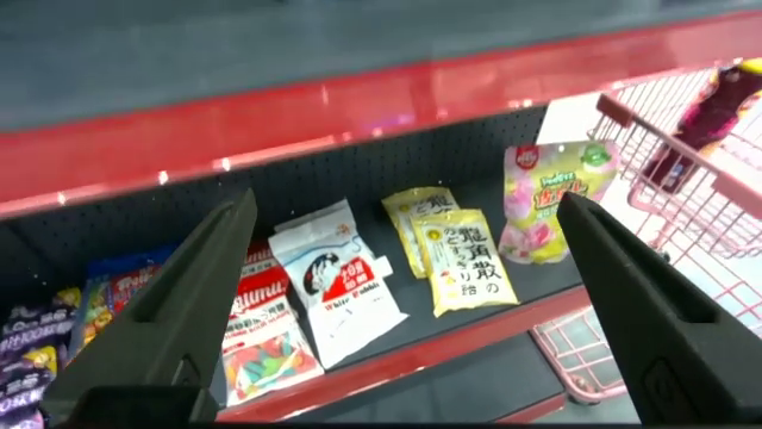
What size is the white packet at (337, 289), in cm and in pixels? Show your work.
True span ~ 21.2 cm
Endpoints: (302, 224), (366, 344)
Span in the image = sqrt((366 - 302)**2 + (344 - 224)**2) = 136 px
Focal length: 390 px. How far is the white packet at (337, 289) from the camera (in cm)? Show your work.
Distance = focal length * true span / span in the image = 390 * 21.2 / 136 = 60.8 cm
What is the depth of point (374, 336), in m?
0.558
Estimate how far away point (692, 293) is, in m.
0.084
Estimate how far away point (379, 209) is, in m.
0.730
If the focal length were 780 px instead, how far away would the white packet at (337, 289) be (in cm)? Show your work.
Distance = focal length * true span / span in the image = 780 * 21.2 / 136 = 121.6 cm
